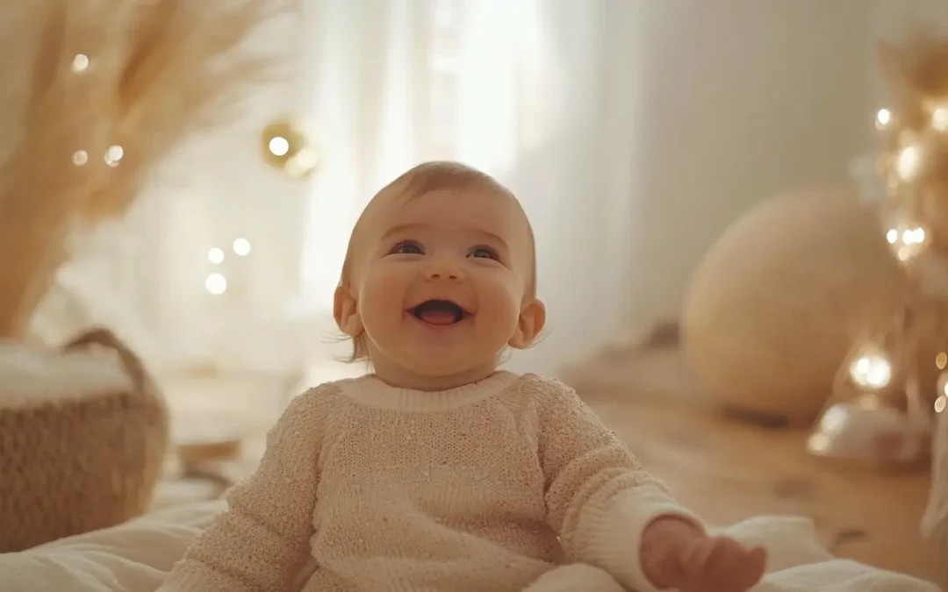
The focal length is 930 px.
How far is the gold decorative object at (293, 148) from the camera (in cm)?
178.6
